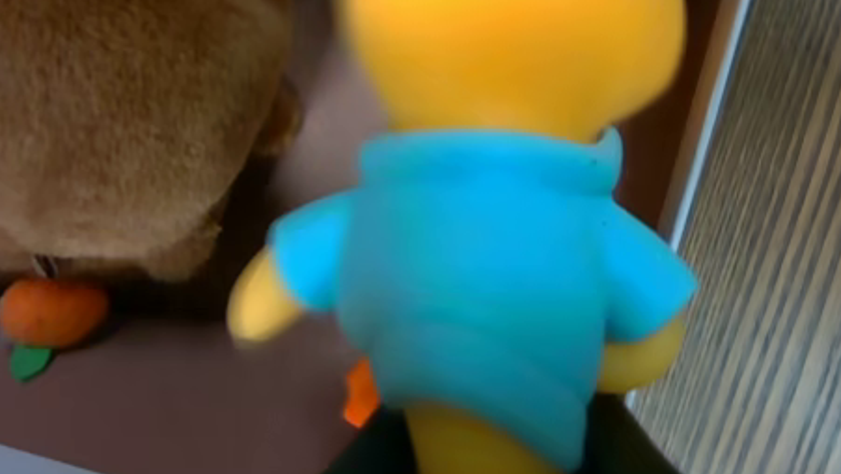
Q1. tool tip to the plush, in tool frame
Answer in mm. Use signs: + is right and up and forward.
A1. -81, 28, 43

